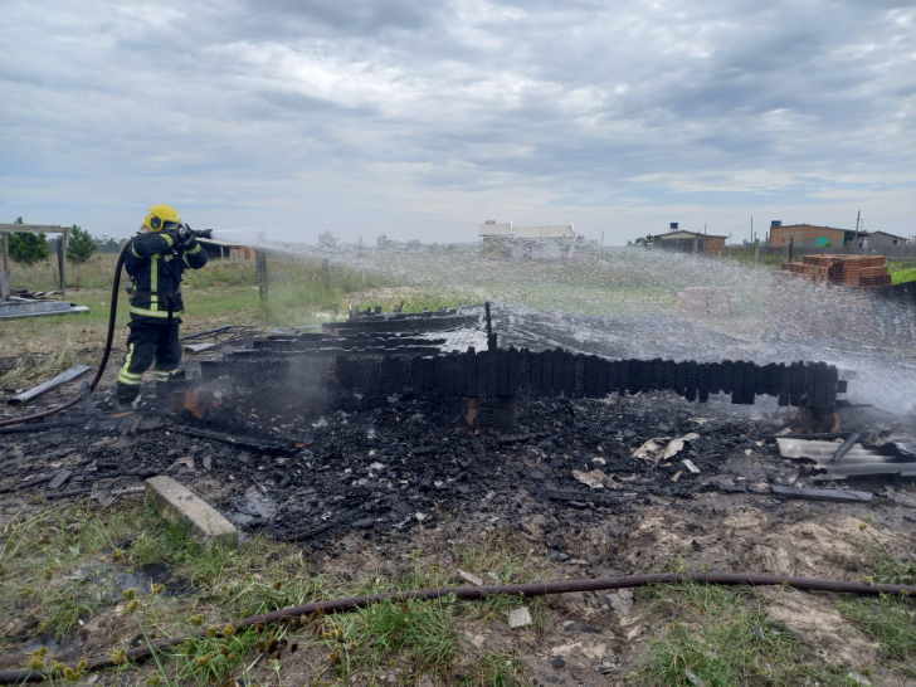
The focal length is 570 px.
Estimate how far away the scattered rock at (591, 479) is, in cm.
496.1
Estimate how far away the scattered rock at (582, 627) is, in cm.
301.2
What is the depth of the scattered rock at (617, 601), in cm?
323.6
